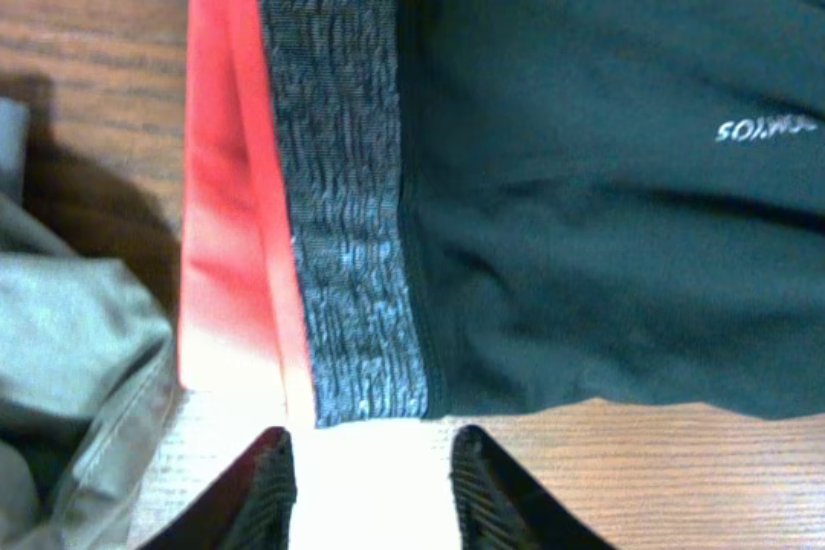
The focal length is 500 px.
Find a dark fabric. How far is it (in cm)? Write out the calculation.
Pixel: (332, 54)
Opposite edges: (289, 213), (396, 204)
Size in pixels = sqrt((396 - 289)^2 + (213 - 204)^2) = 107 px
True size ≈ 3.2 cm
Distance = focal length * true size / size in pixels = 500 * 3.2 / 107 = 15.0 cm
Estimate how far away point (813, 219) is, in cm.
18.9
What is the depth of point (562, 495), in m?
0.210
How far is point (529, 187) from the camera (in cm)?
17.3
